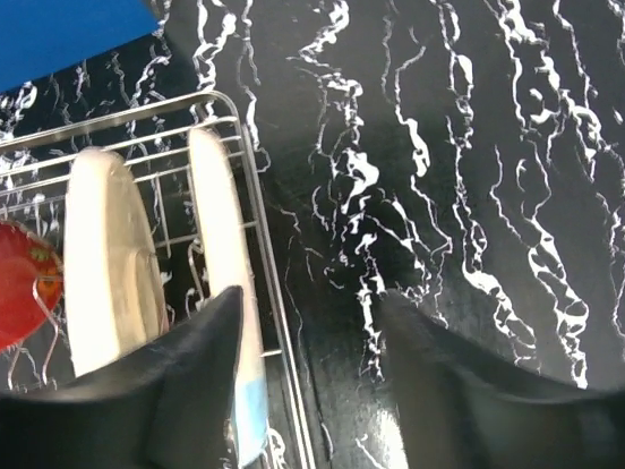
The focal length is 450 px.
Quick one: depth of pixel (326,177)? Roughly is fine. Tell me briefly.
Seen from the camera, pixel (326,177) lies at a depth of 40 centimeters.
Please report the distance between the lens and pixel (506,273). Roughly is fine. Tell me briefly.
Pixel (506,273) has a depth from the camera of 37 centimeters.
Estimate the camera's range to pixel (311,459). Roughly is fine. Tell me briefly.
The camera sees pixel (311,459) at a depth of 37 centimeters.
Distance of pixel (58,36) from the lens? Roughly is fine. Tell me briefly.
Measured from the camera, pixel (58,36) is 40 centimeters away.
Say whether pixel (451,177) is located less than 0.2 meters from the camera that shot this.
no
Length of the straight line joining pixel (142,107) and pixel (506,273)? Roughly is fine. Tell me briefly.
The actual distance between pixel (142,107) and pixel (506,273) is close to 37 centimeters.
